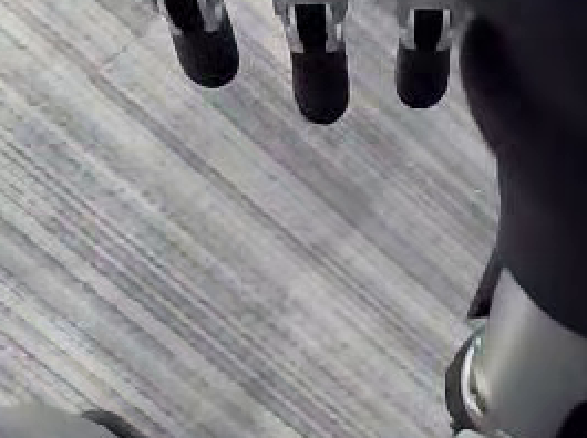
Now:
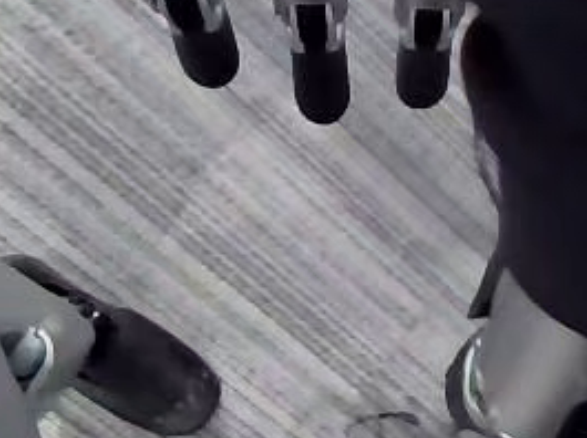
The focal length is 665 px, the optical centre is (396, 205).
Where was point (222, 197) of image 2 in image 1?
[286, 342]
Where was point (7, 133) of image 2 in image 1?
[88, 292]
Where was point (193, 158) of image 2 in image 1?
[259, 304]
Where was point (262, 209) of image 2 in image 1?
[323, 351]
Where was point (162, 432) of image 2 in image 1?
out of view
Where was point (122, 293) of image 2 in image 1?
out of view
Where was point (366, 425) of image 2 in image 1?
out of view
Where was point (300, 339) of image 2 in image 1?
out of view
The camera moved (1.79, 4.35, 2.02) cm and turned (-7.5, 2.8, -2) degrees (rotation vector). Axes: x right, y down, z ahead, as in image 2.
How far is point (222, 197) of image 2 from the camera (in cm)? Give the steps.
Same point in image 1: (286, 342)
Lens distortion: small
Without the rotation = (286, 342) rotated by (7.5, -2.8, 2) degrees = (251, 250)
Parallax in y = 250 - 197 = 53 px
Pixels from centre = 250 - 205 = 45 px
Depth = (focal length * move down - pixels from centre * move ahead) / parallax = (665 * 4.35 - 45 * 2.02) / 53 = (2892.75 - 90.9) / 53 = 2801.85 / 53 = 52.9 cm
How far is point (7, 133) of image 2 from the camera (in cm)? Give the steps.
Same point in image 1: (88, 292)
Lens distortion: small
Without the rotation = (88, 292) rotated by (7.5, -2.8, 2) degrees = (49, 194)
Parallax in y = 194 - 133 = 61 px
Pixels from centre = 194 - 205 = -11 px
Depth = (focal length * move down - pixels from centre * move ahead) / parallax = (665 * 4.35 - (-11) * 2.02) / 61 = (2892.75 - (-22.22)) / 61 = 2914.97 / 61 = 47.8 cm
